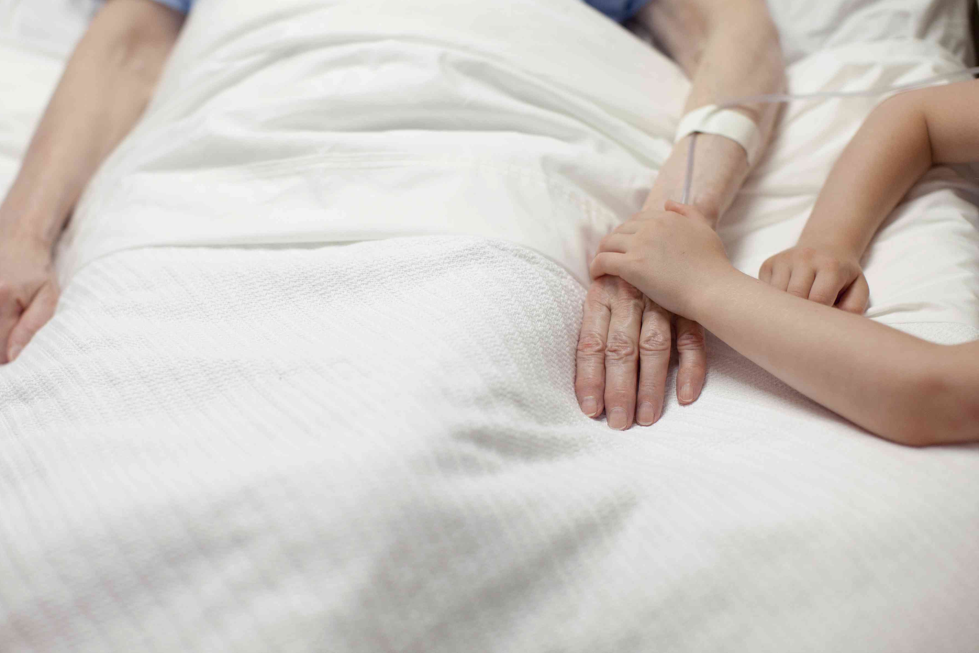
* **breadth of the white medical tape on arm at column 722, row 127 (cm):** 2.4
